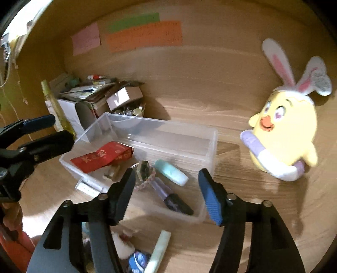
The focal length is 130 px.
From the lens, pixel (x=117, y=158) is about 23.5 cm away.
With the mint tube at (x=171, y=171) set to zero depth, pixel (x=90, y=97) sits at 4.3 cm.
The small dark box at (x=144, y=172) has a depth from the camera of 21.3 cm.
